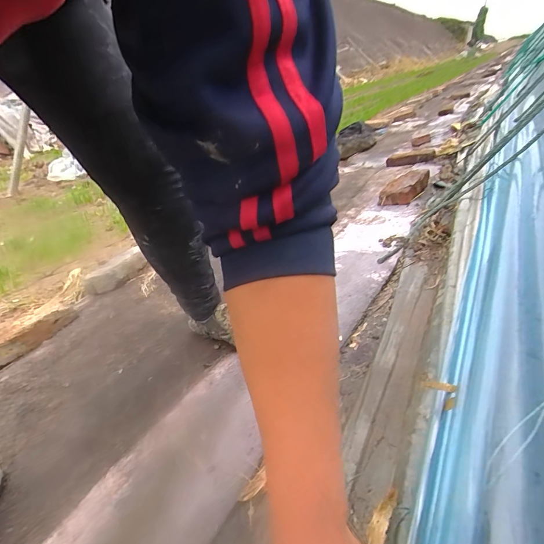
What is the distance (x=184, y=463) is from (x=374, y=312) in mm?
438

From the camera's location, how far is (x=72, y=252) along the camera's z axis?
5.163 ft

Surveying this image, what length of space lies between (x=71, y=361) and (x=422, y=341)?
0.703 m

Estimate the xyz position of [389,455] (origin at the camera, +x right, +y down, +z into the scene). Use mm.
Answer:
(148, 231, 423)

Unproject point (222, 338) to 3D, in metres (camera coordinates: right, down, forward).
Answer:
(-0.096, 0.129, 0.653)

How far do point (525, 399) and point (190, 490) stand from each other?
0.395 m

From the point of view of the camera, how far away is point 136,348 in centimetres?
72.9

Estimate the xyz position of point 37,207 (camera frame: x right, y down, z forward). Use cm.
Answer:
(-146.4, -40.5, 210.7)

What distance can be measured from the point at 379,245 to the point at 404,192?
0.294m

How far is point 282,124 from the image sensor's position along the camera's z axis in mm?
169

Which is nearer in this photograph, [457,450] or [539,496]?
[539,496]

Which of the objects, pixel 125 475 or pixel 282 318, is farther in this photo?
pixel 125 475

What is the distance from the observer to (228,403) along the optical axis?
1.758 feet

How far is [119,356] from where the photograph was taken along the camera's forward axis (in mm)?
712

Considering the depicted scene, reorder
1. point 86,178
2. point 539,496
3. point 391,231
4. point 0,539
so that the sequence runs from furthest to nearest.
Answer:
point 86,178, point 391,231, point 0,539, point 539,496

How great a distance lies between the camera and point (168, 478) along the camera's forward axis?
452mm

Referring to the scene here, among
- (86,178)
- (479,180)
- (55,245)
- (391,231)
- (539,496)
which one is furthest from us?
(86,178)

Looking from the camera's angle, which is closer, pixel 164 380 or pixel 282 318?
pixel 282 318

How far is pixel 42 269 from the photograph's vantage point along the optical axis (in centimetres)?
144.1

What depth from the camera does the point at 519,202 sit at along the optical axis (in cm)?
54.1

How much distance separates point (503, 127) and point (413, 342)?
89.5 cm

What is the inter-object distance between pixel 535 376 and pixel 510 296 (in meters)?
0.134

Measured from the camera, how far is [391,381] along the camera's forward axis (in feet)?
1.724
